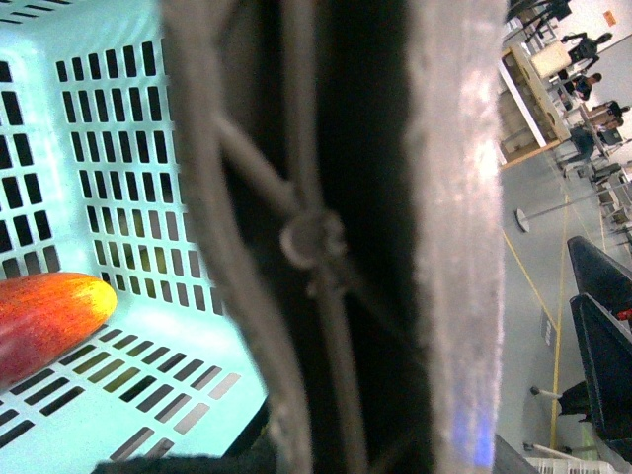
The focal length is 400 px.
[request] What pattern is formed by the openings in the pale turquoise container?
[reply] The openings form a regular grid of rows of small, roughly rectangular slots.
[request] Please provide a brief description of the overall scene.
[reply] A dark gripper part fills the middle of the view, beside a pale turquoise container holding a red and yellow object that resembles a mango. To the right, a room with a grey floor, furniture and assorted equipment is visible, and it appears tilted.
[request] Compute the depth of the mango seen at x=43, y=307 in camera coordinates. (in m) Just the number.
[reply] 0.249
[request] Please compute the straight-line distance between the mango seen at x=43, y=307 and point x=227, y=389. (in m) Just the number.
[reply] 0.129
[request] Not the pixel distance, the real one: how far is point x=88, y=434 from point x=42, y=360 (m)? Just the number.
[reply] 0.062
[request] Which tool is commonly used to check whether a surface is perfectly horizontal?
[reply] A spirit level.
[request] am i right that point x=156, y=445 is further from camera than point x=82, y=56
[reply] no
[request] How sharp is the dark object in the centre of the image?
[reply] It is blurry and out of focus.
